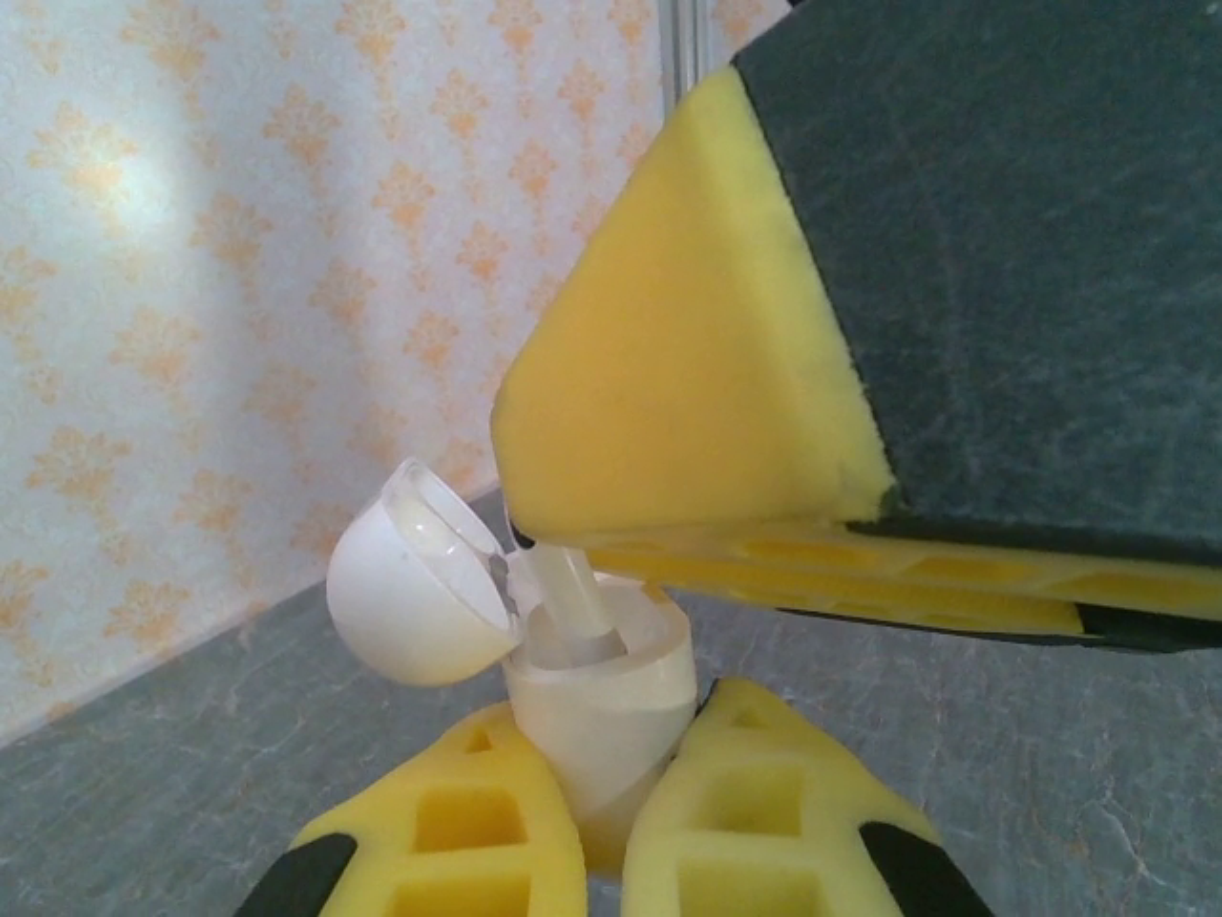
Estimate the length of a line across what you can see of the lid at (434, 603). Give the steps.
True span ≈ 2.0 cm
Edges: (353, 521), (493, 662)
Span in pixels = √((493 - 353)² + (662 - 521)²) = 199 px
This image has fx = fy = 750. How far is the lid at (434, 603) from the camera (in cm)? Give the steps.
Depth = focal length · true span / span in pixels = 750 · 2.0 / 199 = 7.5 cm
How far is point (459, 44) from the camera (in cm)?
61.7
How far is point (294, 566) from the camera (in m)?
0.63
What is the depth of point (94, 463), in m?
0.51
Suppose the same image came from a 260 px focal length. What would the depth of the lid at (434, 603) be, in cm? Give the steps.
Depth = focal length · true span / span in pixels = 260 · 2.0 / 199 = 2.6 cm
